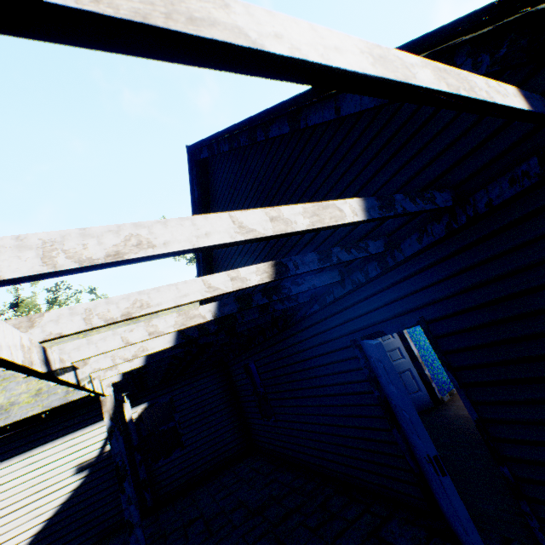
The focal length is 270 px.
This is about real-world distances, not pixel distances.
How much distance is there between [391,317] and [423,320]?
41 cm

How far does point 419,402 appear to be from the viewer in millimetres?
6465

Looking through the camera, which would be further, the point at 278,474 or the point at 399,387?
the point at 278,474

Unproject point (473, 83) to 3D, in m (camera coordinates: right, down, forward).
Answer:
(0.77, -0.72, 1.05)

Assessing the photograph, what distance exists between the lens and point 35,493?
21.9ft

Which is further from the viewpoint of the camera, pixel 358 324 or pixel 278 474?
pixel 278 474

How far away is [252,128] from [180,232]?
11.8 ft

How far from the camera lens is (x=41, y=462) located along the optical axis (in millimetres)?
6941

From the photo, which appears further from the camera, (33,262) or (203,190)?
(203,190)

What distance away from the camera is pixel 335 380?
4.41 metres

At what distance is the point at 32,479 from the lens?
677 cm

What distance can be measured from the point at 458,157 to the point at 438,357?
1.92 metres

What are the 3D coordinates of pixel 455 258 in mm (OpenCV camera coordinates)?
(1676, -129, 2500)

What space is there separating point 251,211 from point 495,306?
2.28m

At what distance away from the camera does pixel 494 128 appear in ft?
6.80

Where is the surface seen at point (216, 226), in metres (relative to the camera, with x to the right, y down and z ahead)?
(-0.26, -0.22, 1.28)

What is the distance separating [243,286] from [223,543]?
5.12 metres

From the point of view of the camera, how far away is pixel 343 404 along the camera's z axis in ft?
14.3

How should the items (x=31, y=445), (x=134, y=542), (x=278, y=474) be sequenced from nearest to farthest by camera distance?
(x=134, y=542) < (x=278, y=474) < (x=31, y=445)

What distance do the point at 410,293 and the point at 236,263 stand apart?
462cm

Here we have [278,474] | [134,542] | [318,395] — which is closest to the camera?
[134,542]

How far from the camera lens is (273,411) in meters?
6.81

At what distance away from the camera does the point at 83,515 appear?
6840 mm
